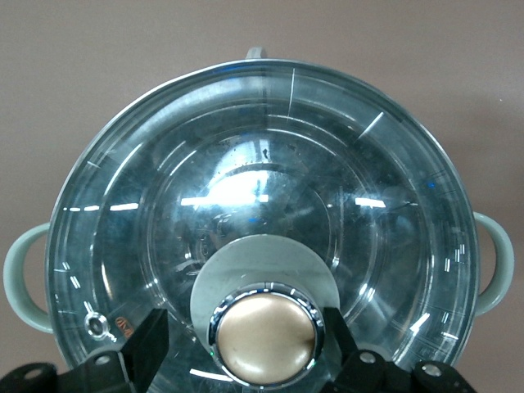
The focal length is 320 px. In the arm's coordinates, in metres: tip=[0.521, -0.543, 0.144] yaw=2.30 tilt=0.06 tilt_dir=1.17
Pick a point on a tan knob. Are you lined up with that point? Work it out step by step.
Tan knob: at (264, 341)
Where the gripper would land: (244, 320)
Offset right in the image ≈ 0.009 m
Offset up in the image ≈ 0.013 m (measured parallel to the ground, though from here the point appears below the landing spot)
Image right, in the arm's axes = (cos(yaw), sin(yaw)) = (cos(2.30), sin(2.30)) = (-0.666, 0.746)
Image up, in the arm's axes = (-sin(yaw), cos(yaw)) = (-0.746, -0.666)
Move = offset right * image right + offset up * image up = 0.009 * (-0.666, 0.746) + 0.013 * (-0.746, -0.666) = (-0.016, -0.002) m
New position = tip + move = (0.521, -0.543) + (-0.016, -0.002) = (0.505, -0.545) m
Length of the move = sqrt((-0.016)^2 + (-0.002)^2) = 0.016 m
Lined up (within 0.02 m)? 0.016 < 0.02, so yes
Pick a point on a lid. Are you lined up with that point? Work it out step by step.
Lid: at (262, 181)
Where the gripper would land: (244, 320)
Offset right in the image ≈ 0.011 m
Offset up in the image ≈ 0.069 m
Image right, in the arm's axes = (cos(yaw), sin(yaw)) = (cos(2.30), sin(2.30)) = (-0.666, 0.746)
Image up, in the arm's axes = (-sin(yaw), cos(yaw)) = (-0.746, -0.666)
Move = offset right * image right + offset up * image up = 0.011 * (-0.666, 0.746) + 0.069 * (-0.746, -0.666) = (-0.059, -0.038) m
New position = tip + move = (0.521, -0.543) + (-0.059, -0.038) = (0.462, -0.581) m
Length of the move = sqrt((-0.059)^2 + (-0.038)^2) = 0.070 m
Lined up (within 0.02 m)? 0.070 >= 0.02, so no
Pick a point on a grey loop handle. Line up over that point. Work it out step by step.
Grey loop handle: at (16, 279)
Where the gripper would land: (244, 320)
Offset right in the image ≈ -0.141 m
Offset up in the image ≈ 0.012 m
Image right, in the arm's axes = (cos(yaw), sin(yaw)) = (cos(2.30), sin(2.30)) = (-0.666, 0.746)
Image up, in the arm's axes = (-sin(yaw), cos(yaw)) = (-0.746, -0.666)
Move = offset right * image right + offset up * image up = -0.141 * (-0.666, 0.746) + 0.012 * (-0.746, -0.666) = (0.085, -0.113) m
New position = tip + move = (0.521, -0.543) + (0.085, -0.113) = (0.606, -0.656) m
Length of the move = sqrt(0.085^2 + (-0.113)^2) = 0.141 m
Lined up to begin with (within 0.02 m)? 0.141 >= 0.02, so no
